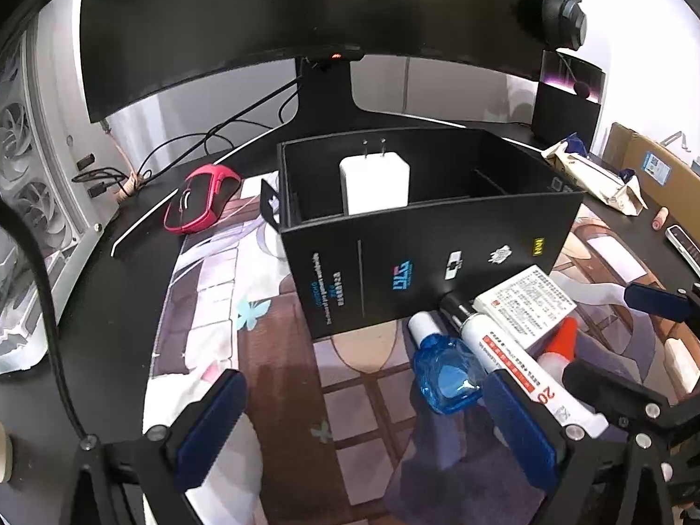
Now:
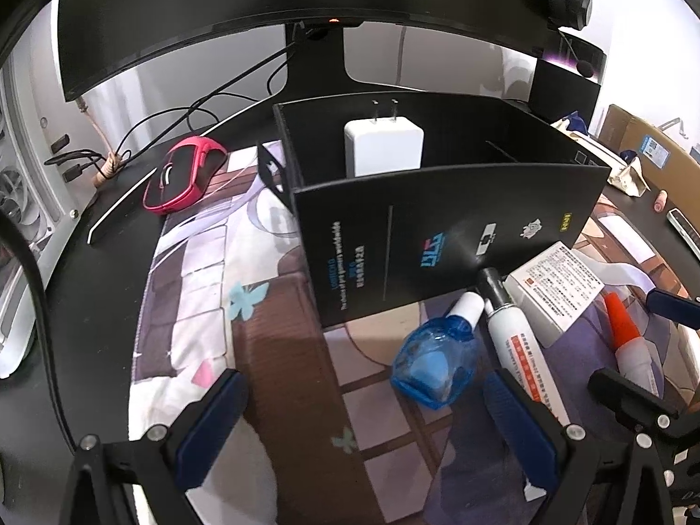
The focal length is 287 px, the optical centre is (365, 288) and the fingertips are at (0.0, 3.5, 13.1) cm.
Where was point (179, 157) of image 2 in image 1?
[197, 183]
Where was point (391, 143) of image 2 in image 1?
[379, 177]
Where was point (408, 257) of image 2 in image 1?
[380, 281]
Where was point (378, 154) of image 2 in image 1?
[367, 188]
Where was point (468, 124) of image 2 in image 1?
[455, 156]
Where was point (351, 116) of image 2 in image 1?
[346, 153]
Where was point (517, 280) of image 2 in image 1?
[483, 302]
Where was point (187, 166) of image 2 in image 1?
[204, 192]
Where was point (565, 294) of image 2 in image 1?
[531, 314]
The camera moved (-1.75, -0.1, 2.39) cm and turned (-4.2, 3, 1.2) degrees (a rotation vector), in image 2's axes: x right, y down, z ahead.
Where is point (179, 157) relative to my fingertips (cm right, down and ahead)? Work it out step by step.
Match in image 1: (197, 183)
Lens distortion: too large to triangulate
Estimated depth: about 18.9 cm
Right of the camera: about -16.0 cm
Down from the camera: about -11.3 cm
From the fingertips = (right, down, depth) - fingertips = (-16.0, -11.3, 18.9) - (0.0, 3.5, 13.1) = (-16.0, -14.8, 5.8) cm
If I closed now, would that point be between the fingertips? no
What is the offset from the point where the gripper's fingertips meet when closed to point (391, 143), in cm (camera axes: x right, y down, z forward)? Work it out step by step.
Match in image 1: (379, 177)
Lens distortion: too large to triangulate
Estimated depth: about 15.6 cm
Right of the camera: about 1.5 cm
Down from the camera: about -8.8 cm
From the fingertips = (right, down, depth) - fingertips = (1.5, -8.8, 15.6) - (0.0, 3.5, 13.1) = (1.5, -12.3, 2.5) cm
If I closed now, would that point be between the fingertips? no
